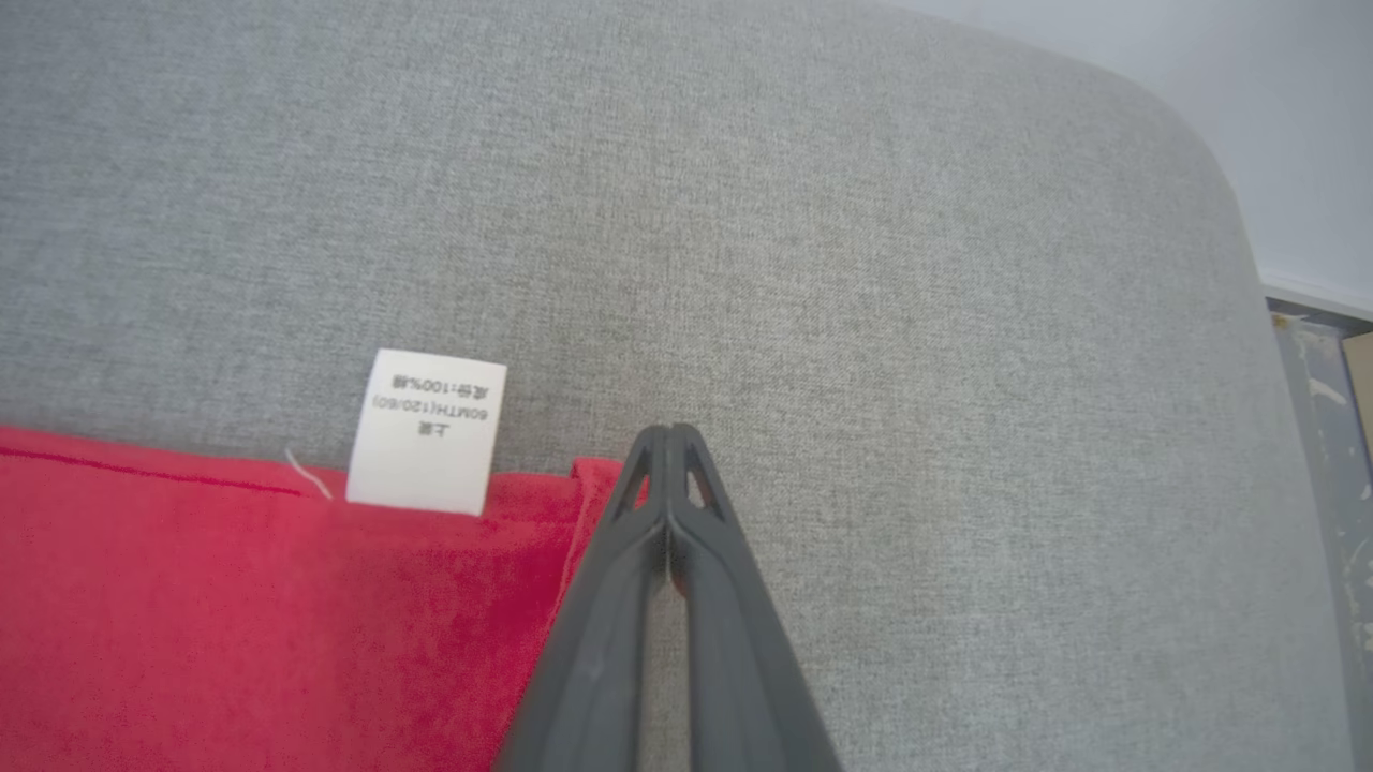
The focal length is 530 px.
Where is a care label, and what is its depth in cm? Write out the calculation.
Position in the image: (431, 405)
Opposite edges: (413, 507), (438, 356)
Size in pixels = √((438 − 413)² + (507 − 356)²) = 153 px
Actual size ≈ 3.5 cm
Distance = focal length × actual size ÷ size in pixels = 530 × 3.5 ÷ 153 = 12.1 cm
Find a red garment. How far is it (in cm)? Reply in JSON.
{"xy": [254, 625], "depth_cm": 10.3}
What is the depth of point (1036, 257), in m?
0.179
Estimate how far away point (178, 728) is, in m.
0.096
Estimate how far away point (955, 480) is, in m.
0.149
